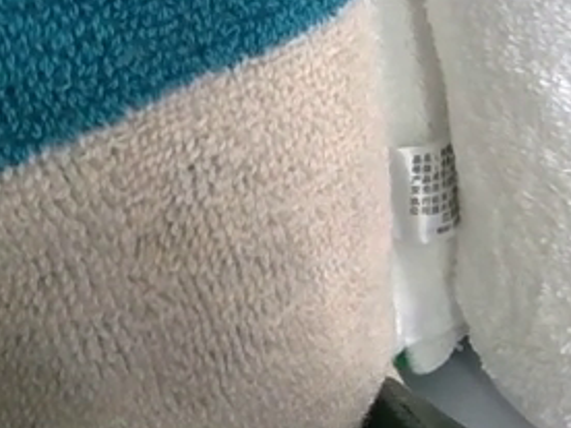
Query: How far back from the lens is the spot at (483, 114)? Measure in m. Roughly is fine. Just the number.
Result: 0.15
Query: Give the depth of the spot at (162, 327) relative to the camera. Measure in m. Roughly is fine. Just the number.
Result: 0.10
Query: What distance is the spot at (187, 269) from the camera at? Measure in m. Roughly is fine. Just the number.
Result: 0.10
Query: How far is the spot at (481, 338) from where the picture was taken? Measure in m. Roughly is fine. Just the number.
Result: 0.20
